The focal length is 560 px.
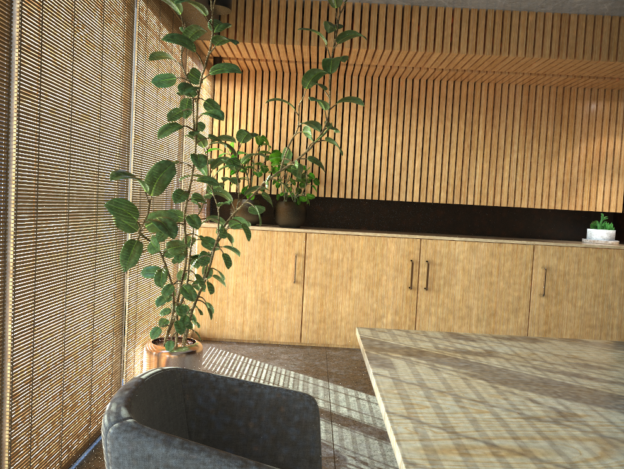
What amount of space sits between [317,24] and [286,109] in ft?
4.38

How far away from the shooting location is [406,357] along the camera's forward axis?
227 centimetres

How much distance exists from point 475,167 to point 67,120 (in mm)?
4914

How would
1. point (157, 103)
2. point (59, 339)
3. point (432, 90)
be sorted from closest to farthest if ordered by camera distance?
point (59, 339)
point (157, 103)
point (432, 90)

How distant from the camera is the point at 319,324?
6059 millimetres

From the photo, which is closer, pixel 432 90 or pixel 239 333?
pixel 239 333

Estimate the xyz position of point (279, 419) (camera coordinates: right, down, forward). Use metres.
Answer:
(-0.12, 0.67, 2.02)

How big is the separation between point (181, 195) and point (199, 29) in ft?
3.80

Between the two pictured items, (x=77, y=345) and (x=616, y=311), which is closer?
(x=77, y=345)

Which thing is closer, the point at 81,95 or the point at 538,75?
the point at 81,95

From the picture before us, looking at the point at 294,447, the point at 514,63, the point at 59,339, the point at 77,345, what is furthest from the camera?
the point at 514,63

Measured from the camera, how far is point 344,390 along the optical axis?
467cm

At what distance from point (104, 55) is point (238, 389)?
2.20m

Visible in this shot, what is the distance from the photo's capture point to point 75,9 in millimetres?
2821

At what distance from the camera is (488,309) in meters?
6.04

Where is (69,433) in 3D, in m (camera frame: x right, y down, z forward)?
(-1.31, 1.07, 3.01)

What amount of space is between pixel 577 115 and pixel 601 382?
529 cm

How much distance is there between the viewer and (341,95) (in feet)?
21.4

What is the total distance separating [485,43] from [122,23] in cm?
346

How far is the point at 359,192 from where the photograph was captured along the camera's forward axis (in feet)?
22.3

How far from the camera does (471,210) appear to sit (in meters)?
6.80

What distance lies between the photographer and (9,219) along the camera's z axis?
7.72ft

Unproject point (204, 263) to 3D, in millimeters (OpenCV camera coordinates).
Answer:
(-816, 222, 4232)
